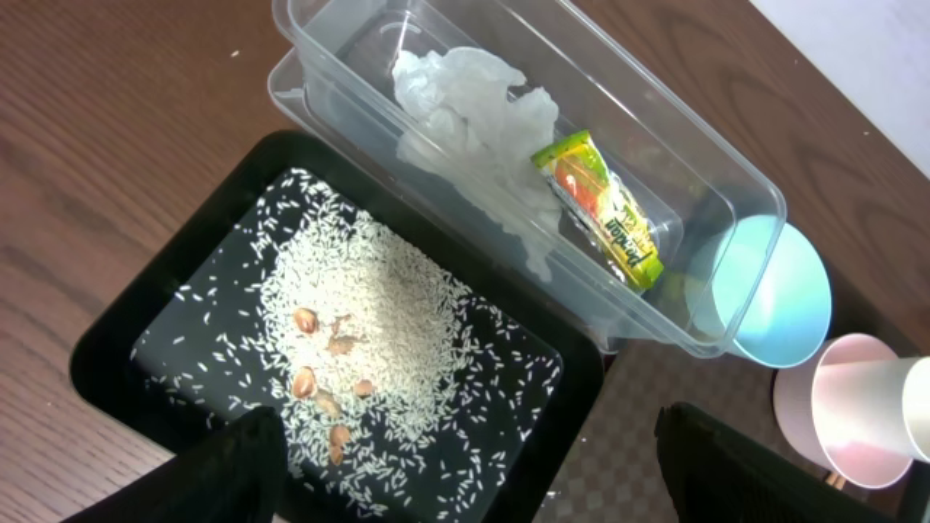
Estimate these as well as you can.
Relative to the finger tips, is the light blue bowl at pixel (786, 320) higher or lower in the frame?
higher
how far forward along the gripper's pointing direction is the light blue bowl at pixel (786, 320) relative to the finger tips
26.5 cm
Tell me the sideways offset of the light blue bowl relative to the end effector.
right 27.0 cm
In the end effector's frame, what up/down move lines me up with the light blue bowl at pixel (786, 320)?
down 14.7 cm
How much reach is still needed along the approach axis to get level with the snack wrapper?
27.8 cm
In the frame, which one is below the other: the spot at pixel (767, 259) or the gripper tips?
the gripper tips
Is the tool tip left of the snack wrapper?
yes
